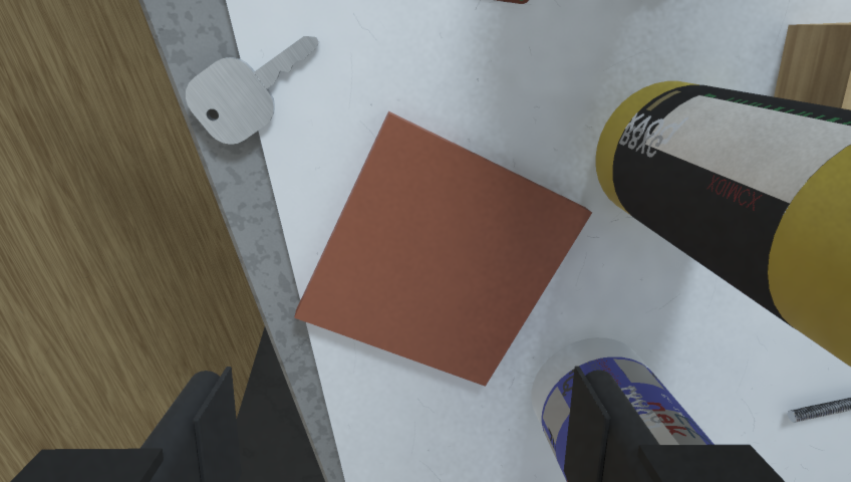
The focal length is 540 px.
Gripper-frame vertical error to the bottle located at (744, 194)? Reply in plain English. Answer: Around 3.7 centimetres up, I think.
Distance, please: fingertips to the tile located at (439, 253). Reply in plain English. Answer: Something like 10.6 centimetres.
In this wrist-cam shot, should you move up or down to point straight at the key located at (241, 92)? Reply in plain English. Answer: The answer is up.
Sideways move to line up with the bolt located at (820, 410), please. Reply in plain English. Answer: 19.8 centimetres right or so.
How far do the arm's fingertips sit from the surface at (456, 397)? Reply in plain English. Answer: It measures 14.0 centimetres.
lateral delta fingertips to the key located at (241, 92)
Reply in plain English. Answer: It comes to 5.4 centimetres left.
